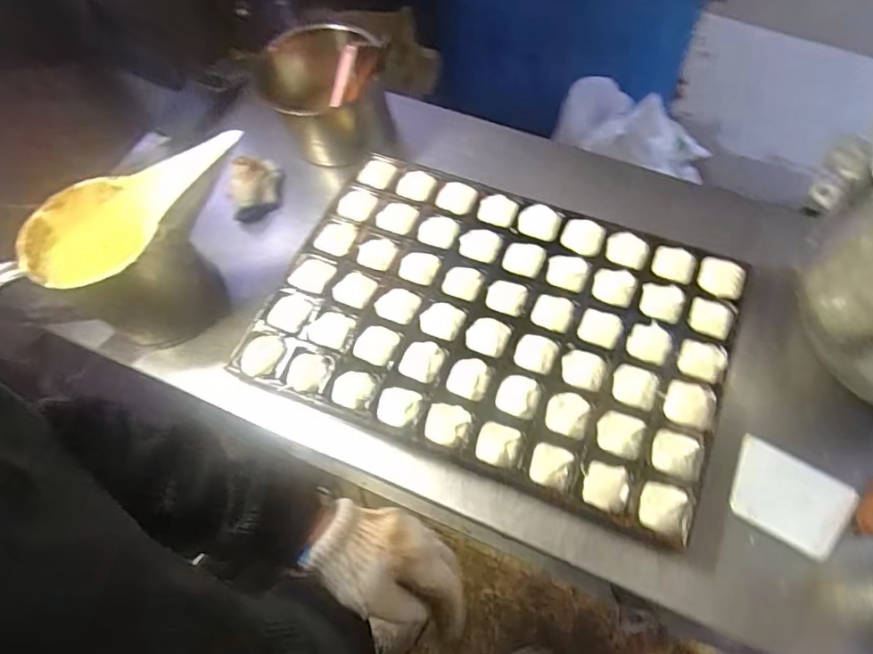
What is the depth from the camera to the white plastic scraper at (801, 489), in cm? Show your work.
Edges: (734, 471), (845, 529)
True span parallel to the image plane ~ 14.6 cm
Apparent span = sqrt((845 - 734)**2 + (529 - 471)**2) = 125 px
Focal length ~ 550 px
Depth = focal length * true span / apparent span = 550 * 14.6 / 125 = 64.2 cm
